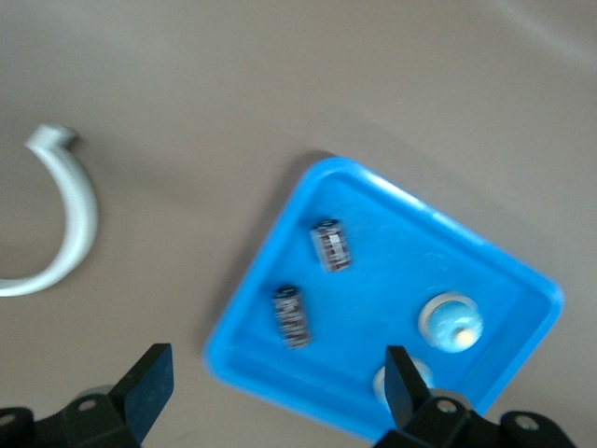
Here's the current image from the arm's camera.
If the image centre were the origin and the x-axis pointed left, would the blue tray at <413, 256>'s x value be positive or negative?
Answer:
negative
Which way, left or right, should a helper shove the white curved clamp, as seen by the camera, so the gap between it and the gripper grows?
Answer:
left
